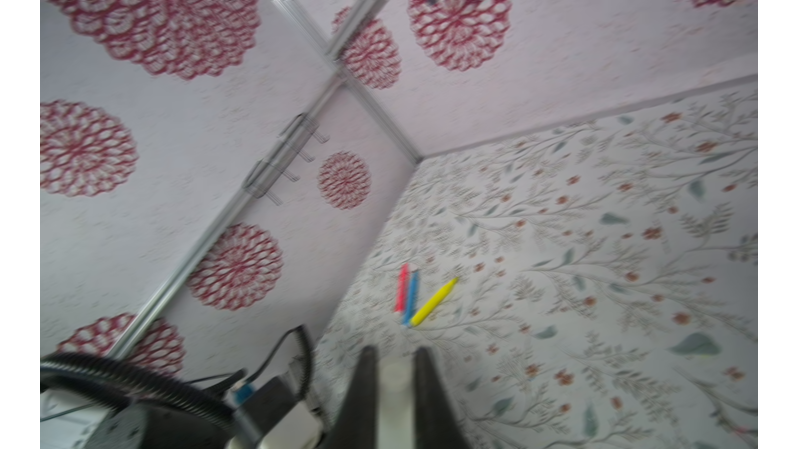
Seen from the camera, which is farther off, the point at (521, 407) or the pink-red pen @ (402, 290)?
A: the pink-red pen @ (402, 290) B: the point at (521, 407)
A
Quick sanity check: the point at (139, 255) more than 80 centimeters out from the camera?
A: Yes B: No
B
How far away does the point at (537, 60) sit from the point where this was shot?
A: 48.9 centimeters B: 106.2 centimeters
A
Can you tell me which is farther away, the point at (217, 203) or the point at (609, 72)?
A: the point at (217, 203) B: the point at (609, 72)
A
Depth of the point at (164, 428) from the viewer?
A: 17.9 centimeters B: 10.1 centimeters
A
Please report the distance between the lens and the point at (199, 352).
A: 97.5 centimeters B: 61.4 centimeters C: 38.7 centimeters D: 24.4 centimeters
B
